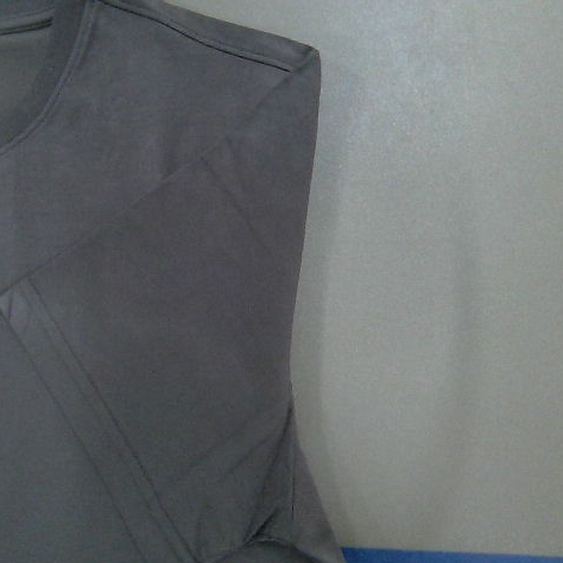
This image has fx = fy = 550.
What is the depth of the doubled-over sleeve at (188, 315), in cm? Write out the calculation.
Actual size: about 15.4 cm
Endpoints: (9, 324), (293, 310)
Apparent size = sqrt((293 - 9)^2 + (324 - 310)^2) = 284 px
Depth = focal length * actual size / apparent size = 550 * 15.4 / 284 = 29.8 cm
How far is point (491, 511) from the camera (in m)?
0.258
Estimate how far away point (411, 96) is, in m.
0.276
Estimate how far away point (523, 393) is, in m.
0.259
